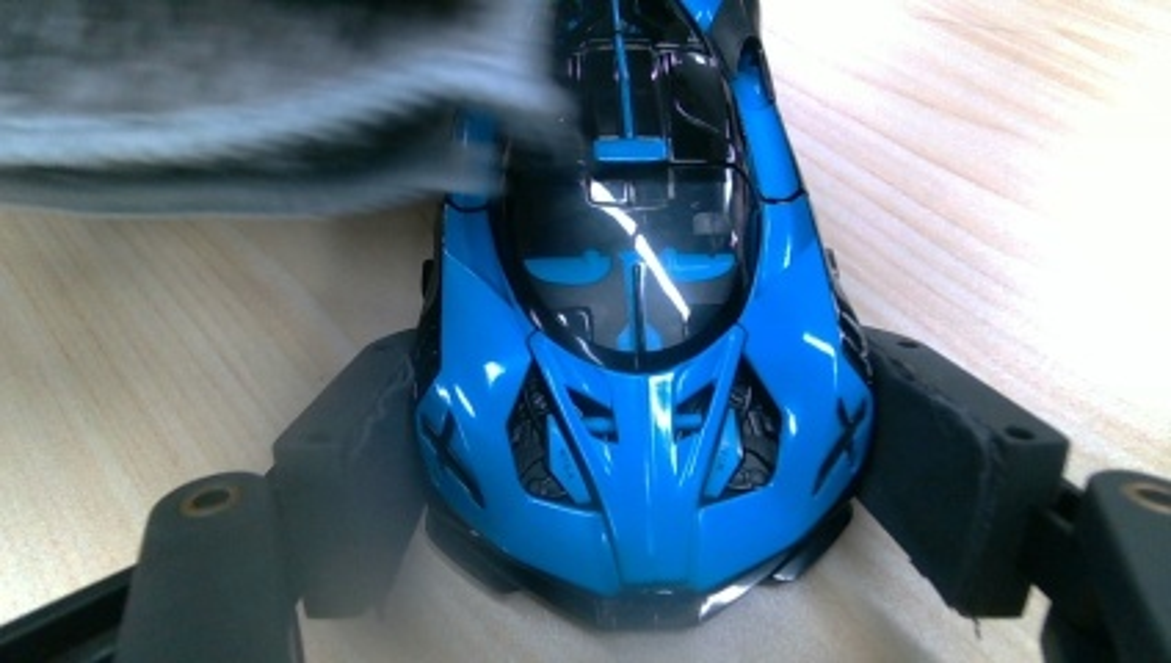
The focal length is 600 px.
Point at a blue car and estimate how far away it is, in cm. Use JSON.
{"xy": [644, 412], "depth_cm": 7.4}
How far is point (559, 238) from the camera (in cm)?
8.3
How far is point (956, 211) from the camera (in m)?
0.13
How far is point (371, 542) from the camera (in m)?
0.07
